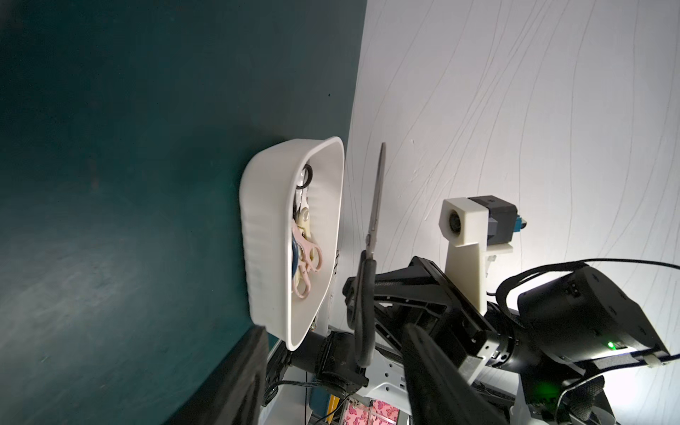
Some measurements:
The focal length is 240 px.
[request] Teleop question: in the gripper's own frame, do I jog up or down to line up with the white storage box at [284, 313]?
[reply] down
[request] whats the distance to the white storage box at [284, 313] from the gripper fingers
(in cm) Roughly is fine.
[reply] 18 cm
